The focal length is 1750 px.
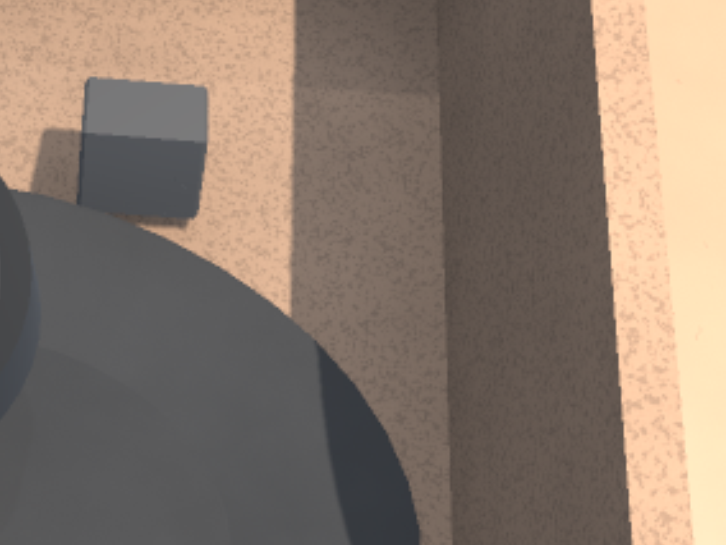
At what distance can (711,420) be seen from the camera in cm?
59.5

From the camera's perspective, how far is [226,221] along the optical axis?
59.7 cm

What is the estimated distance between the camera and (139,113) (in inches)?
22.31

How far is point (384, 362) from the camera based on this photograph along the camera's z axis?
1.907 feet
